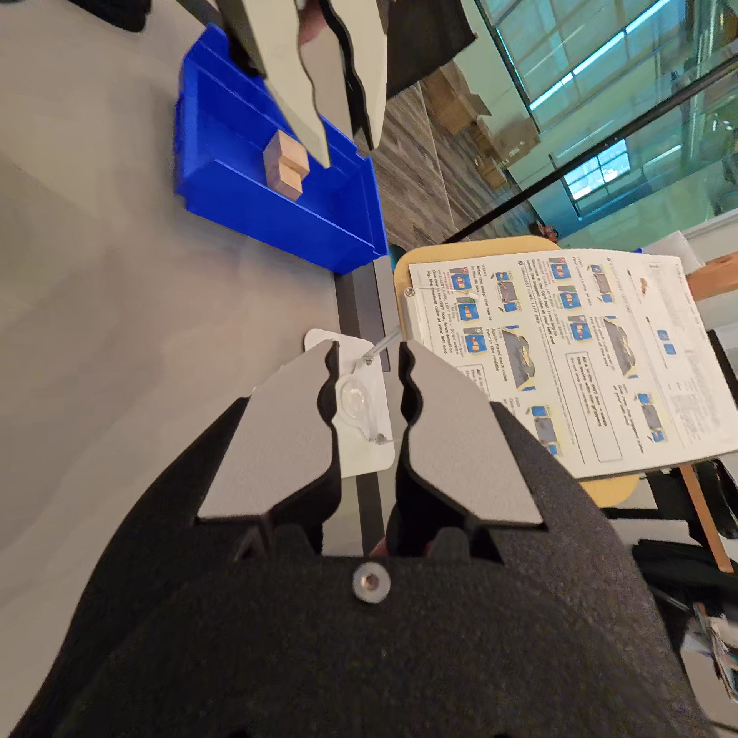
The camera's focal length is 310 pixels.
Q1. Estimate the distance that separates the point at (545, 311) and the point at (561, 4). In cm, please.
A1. 636.6 cm.

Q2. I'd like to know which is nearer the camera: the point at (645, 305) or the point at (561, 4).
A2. The point at (645, 305).

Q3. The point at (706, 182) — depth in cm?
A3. 367.1 cm.

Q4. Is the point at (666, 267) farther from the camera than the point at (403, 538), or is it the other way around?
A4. The point at (666, 267).

